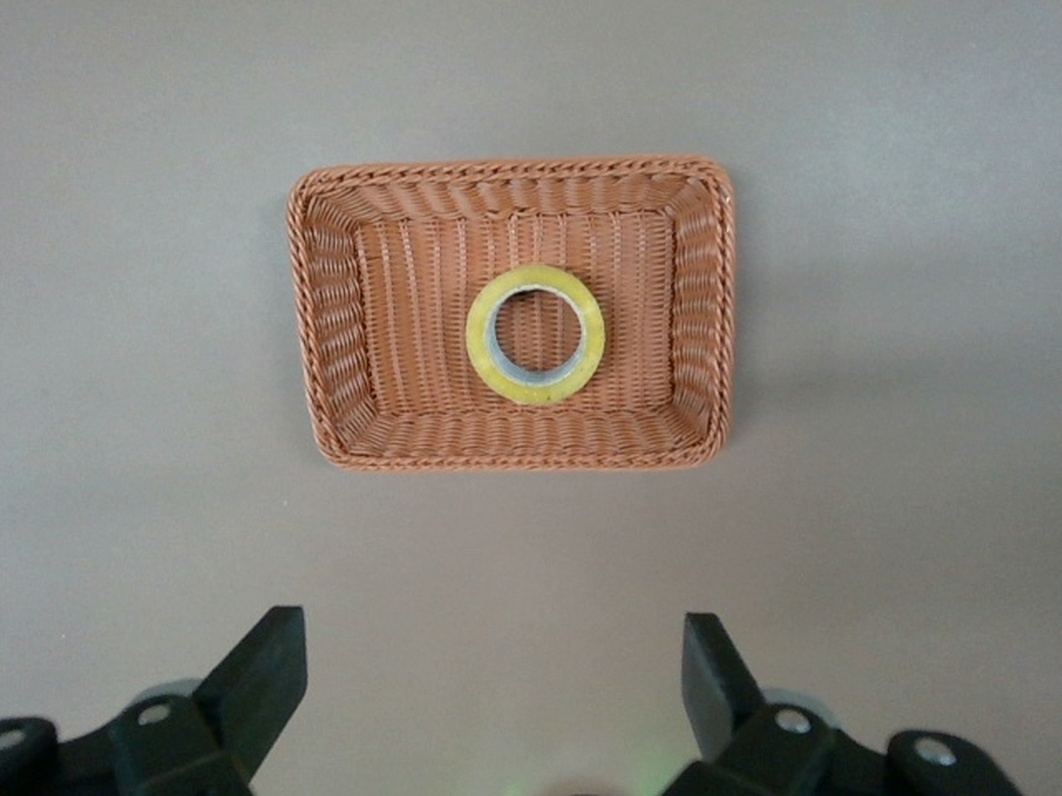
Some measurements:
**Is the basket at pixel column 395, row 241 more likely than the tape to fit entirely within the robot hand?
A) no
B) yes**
A) no

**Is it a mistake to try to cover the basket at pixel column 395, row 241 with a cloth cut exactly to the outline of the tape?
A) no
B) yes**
B) yes

